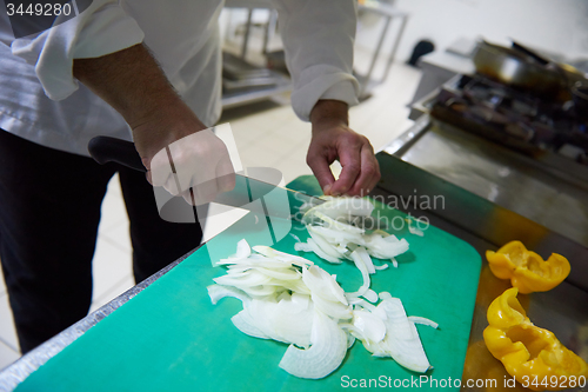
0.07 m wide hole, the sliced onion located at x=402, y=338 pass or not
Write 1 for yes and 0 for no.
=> 1
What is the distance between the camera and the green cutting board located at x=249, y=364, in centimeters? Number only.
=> 36.0
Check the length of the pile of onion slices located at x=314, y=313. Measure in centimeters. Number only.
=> 20.7
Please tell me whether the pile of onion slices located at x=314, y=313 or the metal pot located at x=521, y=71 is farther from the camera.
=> metal pot
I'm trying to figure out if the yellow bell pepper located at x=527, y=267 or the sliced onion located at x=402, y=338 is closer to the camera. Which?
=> sliced onion
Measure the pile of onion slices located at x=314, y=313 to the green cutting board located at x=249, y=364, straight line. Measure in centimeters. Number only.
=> 7.2
